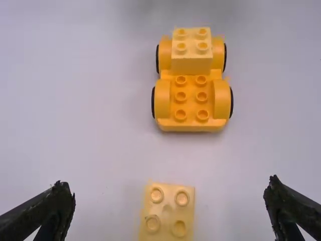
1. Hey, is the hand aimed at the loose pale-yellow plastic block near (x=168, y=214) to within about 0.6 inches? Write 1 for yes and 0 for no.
0
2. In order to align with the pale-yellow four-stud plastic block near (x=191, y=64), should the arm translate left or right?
right
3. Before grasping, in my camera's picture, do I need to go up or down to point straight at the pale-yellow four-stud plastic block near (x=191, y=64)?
up
